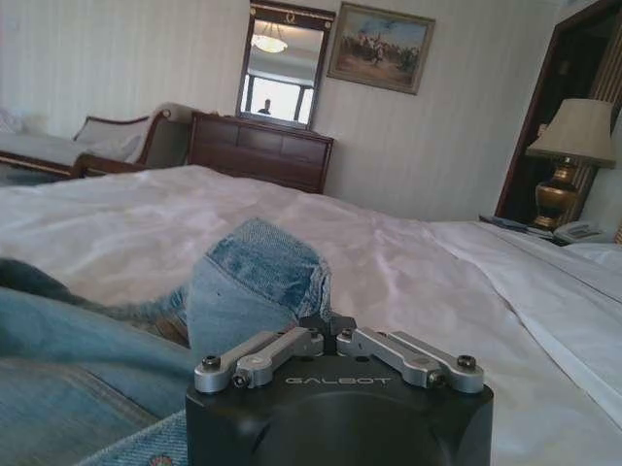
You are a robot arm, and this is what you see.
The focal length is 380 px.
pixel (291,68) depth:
324 centimetres
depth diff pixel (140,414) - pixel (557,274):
-50 centimetres
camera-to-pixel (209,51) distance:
329 centimetres
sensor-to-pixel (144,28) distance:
329 centimetres
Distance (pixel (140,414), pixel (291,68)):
335 centimetres
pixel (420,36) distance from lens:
311 centimetres
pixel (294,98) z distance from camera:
329 centimetres
